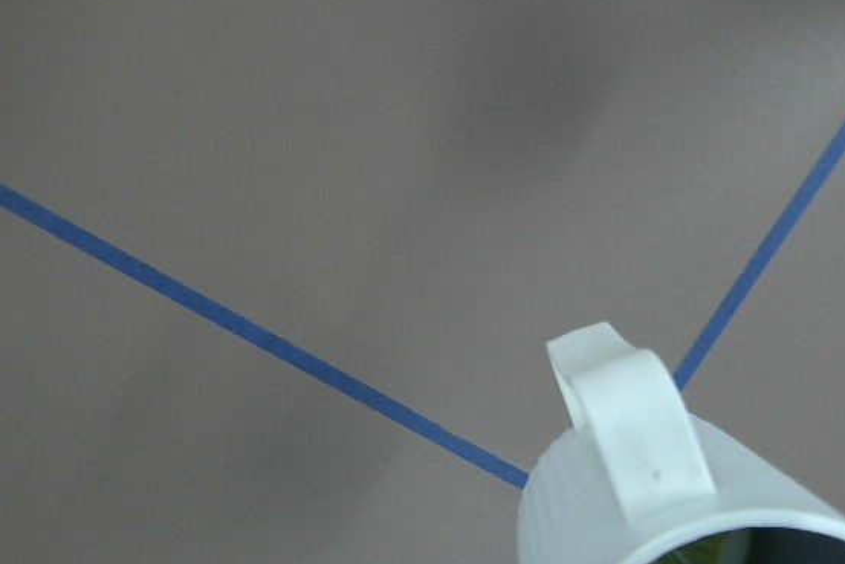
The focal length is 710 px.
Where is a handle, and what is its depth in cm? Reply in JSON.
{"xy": [619, 392], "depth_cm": 15.4}
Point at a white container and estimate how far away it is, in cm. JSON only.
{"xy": [644, 480], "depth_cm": 14.9}
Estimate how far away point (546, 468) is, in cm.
19.1
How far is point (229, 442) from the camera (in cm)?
37.5
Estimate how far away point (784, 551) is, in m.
0.190
